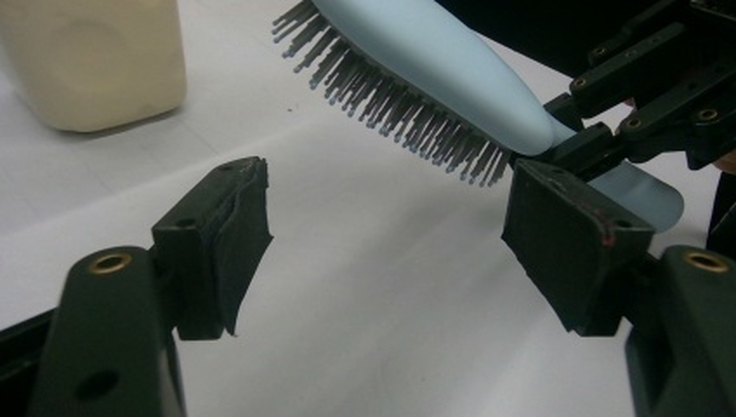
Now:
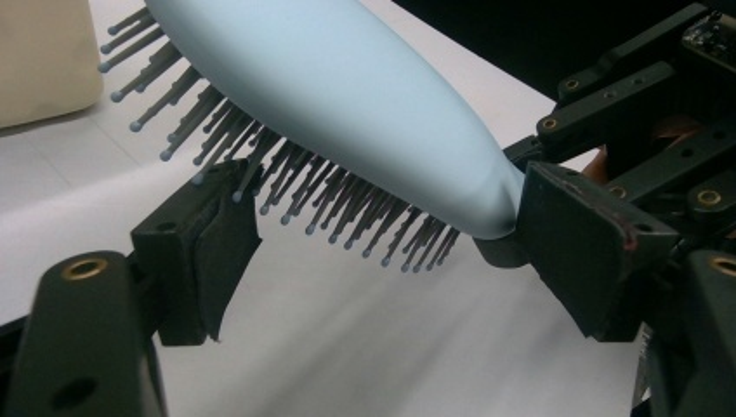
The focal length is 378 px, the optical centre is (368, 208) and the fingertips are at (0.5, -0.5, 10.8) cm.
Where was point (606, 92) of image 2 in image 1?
[628, 52]
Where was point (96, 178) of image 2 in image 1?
[185, 164]
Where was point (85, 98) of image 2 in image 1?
[173, 100]
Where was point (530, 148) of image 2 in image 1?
[563, 101]
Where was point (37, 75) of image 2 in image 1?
[141, 81]
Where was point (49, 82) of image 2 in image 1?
[149, 87]
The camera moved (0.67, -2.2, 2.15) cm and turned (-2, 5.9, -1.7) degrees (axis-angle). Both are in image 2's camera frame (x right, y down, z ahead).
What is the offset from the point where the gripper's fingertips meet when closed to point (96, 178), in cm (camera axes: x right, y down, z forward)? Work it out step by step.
In image 1: (185, 164)
Lens distortion: small
Without the rotation = (185, 164) rotated by (2, -5.9, 1.7) degrees = (135, 141)
Disparity in x = 135 - 96 = 39 px
Pixels from centre = 135 - 368 = -233 px
Depth = (focal length * move right - pixels from centre * move ahead) / disparity = (378 * 0.67 - (-233) * 2.15) / 39 = (253.26 - (-500.95)) / 39 = 754.21 / 39 = 19.3 cm
Right of the camera ≈ -14.1 cm
Down from the camera ≈ -1.6 cm
From the fingertips = (right, down, depth) - fingertips = (-14.1, -1.6, 19.3) - (0.5, -0.5, 10.8) = (-14.6, -1.1, 8.5) cm
Would the fingertips close on that exact spot? no
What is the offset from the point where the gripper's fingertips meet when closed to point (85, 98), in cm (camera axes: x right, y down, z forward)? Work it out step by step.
In image 1: (173, 100)
Lens distortion: small
Without the rotation = (173, 100) rotated by (2, -5.9, 1.7) degrees = (122, 72)
Disparity in x = 122 - 85 = 37 px
Pixels from centre = 122 - 368 = -246 px
Depth = (focal length * move right - pixels from centre * move ahead) / disparity = (378 * 0.67 - (-246) * 2.15) / 37 = (253.26 - (-528.9)) / 37 = 782.16 / 37 = 21.1 cm
Right of the camera ≈ -16.0 cm
Down from the camera ≈ -6.3 cm
From the fingertips = (right, down, depth) - fingertips = (-16.0, -6.3, 21.1) - (0.5, -0.5, 10.8) = (-16.5, -5.8, 10.3) cm
Would the fingertips close on that exact spot? no
